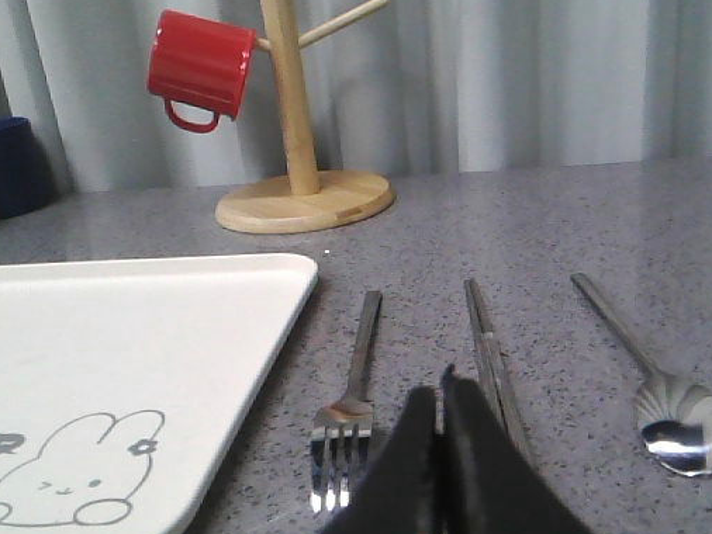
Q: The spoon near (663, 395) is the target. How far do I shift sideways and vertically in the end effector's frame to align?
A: right 9.5 centimeters / down 9.4 centimeters
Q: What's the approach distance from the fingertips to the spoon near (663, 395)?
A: about 15.9 centimeters
